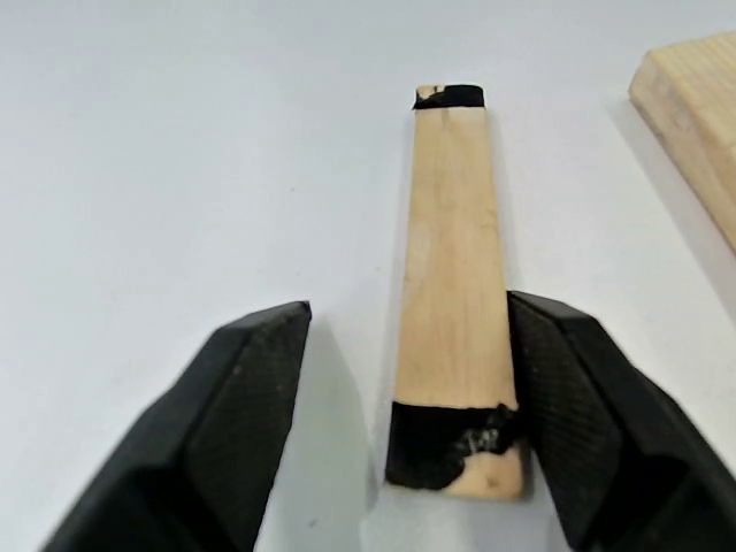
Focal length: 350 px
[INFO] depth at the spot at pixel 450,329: 8.7cm
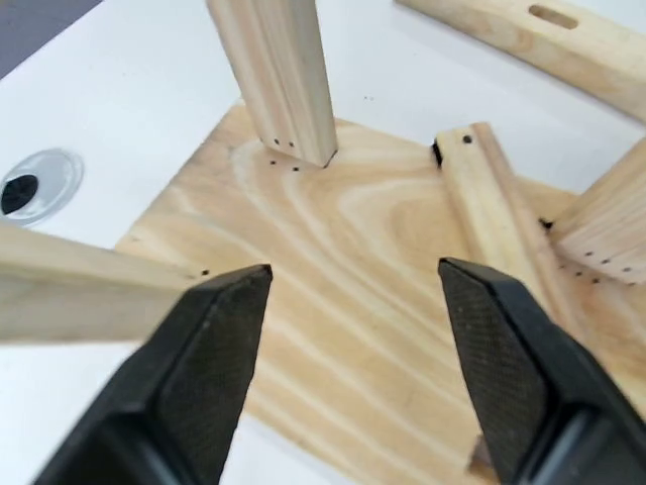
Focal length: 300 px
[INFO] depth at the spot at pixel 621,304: 14.4cm
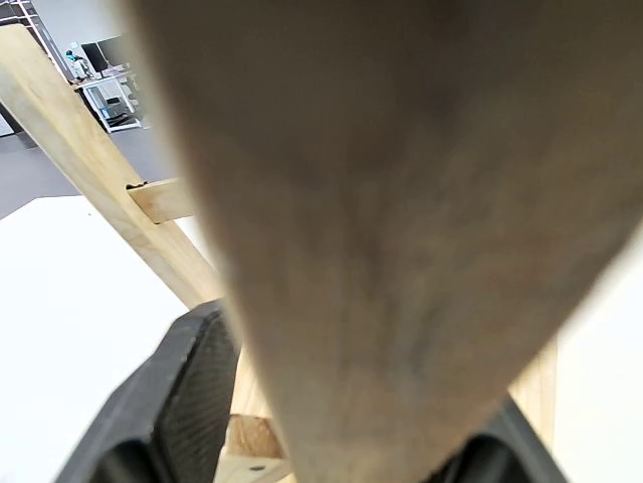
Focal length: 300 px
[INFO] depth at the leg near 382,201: 4.6cm
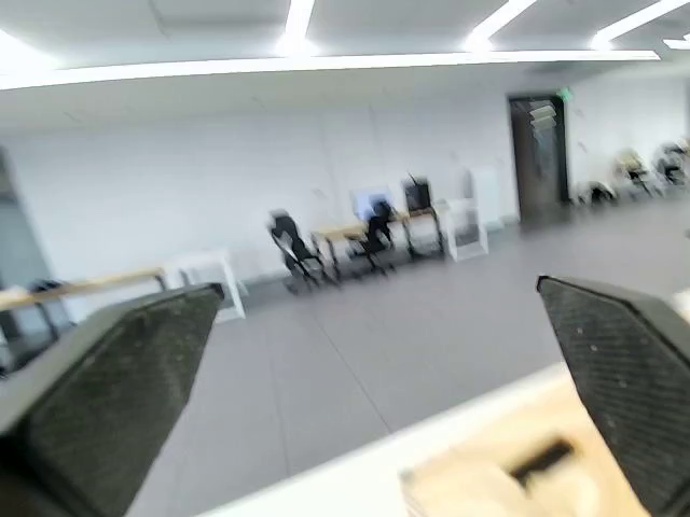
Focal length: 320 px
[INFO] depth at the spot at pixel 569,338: 8.2cm
